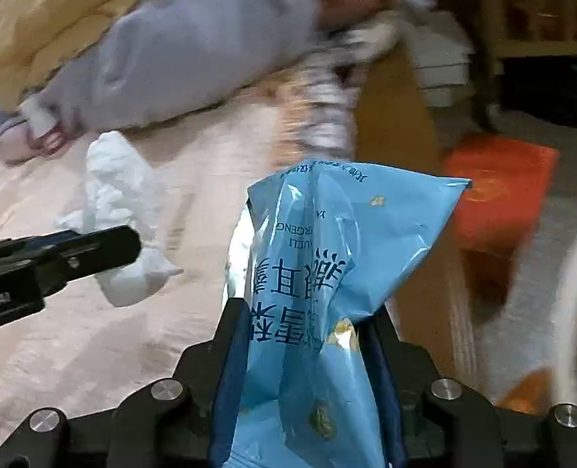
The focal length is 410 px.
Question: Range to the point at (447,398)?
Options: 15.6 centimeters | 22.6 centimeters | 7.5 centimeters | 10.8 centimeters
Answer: 7.5 centimeters

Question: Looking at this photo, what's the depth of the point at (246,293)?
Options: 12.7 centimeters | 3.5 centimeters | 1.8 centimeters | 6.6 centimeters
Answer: 12.7 centimeters

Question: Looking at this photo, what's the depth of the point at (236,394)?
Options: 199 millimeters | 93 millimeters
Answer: 93 millimeters

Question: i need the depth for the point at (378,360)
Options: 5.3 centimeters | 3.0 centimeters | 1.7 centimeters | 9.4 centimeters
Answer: 9.4 centimeters

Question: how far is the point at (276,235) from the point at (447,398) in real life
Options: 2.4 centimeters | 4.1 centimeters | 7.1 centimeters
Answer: 7.1 centimeters

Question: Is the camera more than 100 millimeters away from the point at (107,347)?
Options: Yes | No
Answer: Yes

